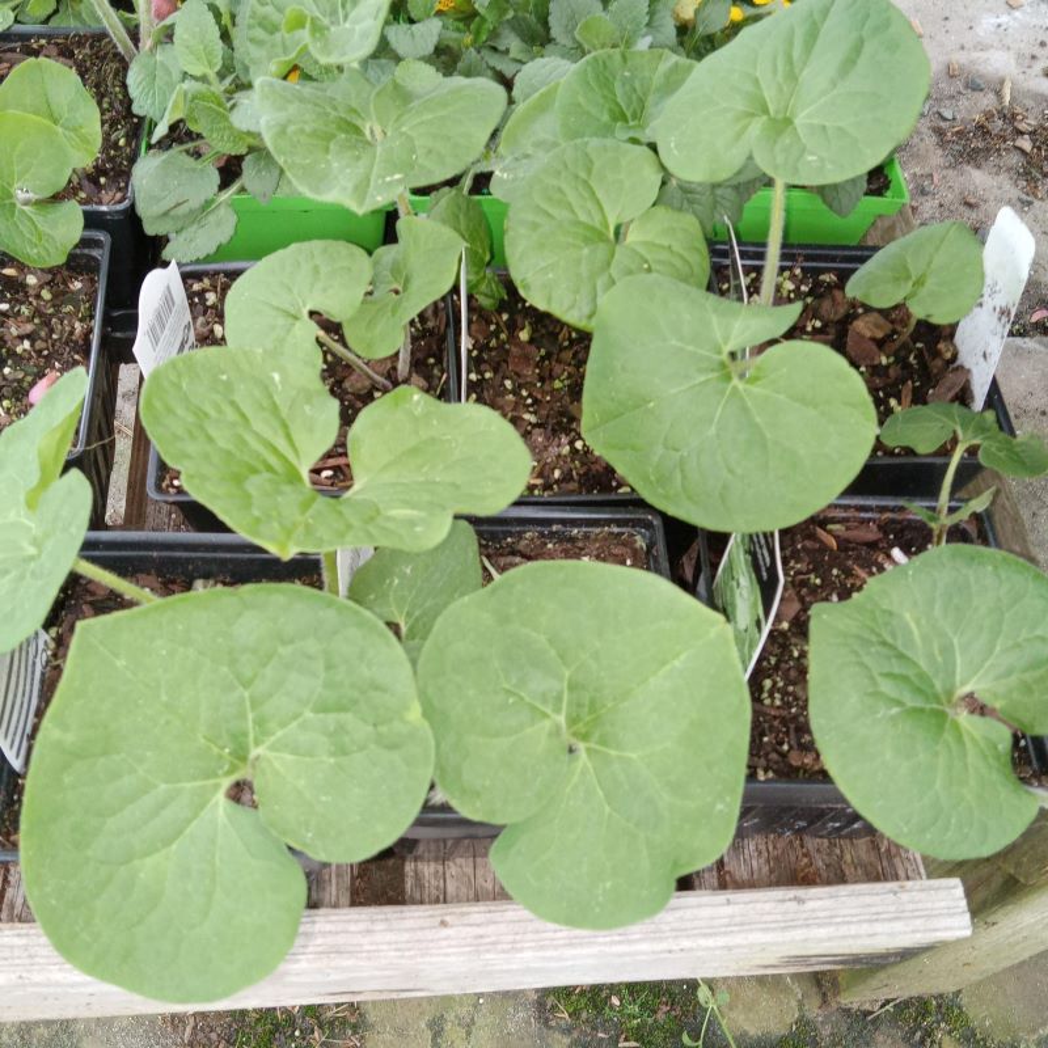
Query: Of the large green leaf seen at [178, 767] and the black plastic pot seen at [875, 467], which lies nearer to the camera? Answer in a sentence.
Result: Of the large green leaf seen at [178, 767] and the black plastic pot seen at [875, 467], the camera is closer to the large green leaf.
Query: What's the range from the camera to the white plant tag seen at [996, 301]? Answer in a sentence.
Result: From where the picture was taken, the white plant tag seen at [996, 301] is about 55.6 cm away.
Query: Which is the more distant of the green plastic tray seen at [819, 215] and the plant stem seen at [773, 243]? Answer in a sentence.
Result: Of the two, the green plastic tray seen at [819, 215] and the plant stem seen at [773, 243], the farther is the green plastic tray.
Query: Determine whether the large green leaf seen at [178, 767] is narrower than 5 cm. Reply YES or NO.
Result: NO
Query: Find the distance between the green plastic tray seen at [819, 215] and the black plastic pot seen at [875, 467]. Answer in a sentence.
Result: The distance of the green plastic tray seen at [819, 215] from the black plastic pot seen at [875, 467] is about 11.2 cm.
